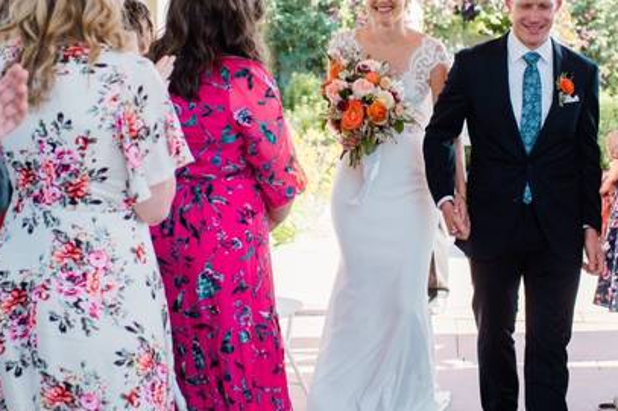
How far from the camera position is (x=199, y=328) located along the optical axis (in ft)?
12.4

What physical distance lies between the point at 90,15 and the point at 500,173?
176cm

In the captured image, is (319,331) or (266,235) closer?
(266,235)

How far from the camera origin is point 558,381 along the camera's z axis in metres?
4.06

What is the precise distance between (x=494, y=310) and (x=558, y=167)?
0.60 metres

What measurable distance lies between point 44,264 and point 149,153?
370 mm

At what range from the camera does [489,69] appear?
414 cm

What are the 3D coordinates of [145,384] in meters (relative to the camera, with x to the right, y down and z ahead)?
(-0.41, 0.45, 3.05)

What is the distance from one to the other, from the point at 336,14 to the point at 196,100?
10082mm

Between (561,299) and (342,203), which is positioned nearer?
(561,299)

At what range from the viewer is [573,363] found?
596 centimetres

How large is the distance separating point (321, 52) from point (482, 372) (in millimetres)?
9606

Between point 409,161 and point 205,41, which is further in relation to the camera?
point 409,161

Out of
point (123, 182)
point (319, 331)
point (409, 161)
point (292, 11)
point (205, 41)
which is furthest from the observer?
point (292, 11)

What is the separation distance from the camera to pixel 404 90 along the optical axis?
16.3 ft

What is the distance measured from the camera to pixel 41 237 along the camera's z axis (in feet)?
9.68

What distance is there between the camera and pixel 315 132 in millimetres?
12051

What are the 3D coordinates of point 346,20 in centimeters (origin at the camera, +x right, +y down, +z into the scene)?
(44, -216, 1351)

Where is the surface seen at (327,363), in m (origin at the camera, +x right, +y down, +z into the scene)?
(0.08, 0.65, 4.91)

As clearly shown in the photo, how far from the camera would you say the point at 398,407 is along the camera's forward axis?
4849 mm

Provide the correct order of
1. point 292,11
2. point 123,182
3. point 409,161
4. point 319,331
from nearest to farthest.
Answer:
point 123,182, point 409,161, point 319,331, point 292,11

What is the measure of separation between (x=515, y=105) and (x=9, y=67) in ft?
6.72

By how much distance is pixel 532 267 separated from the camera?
416cm
